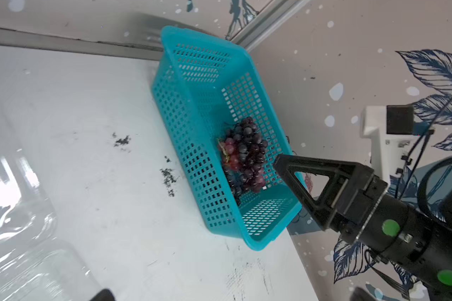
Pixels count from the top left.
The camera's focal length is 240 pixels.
**Question:** What length does the turquoise basket at pixel <209, 90> have? (Unit: m) Just the number.
**Answer:** 0.352

**Question:** Give me the range from the camera to the turquoise basket at pixel <209, 90>. (Unit: m) Just the number.
**Answer:** 0.564

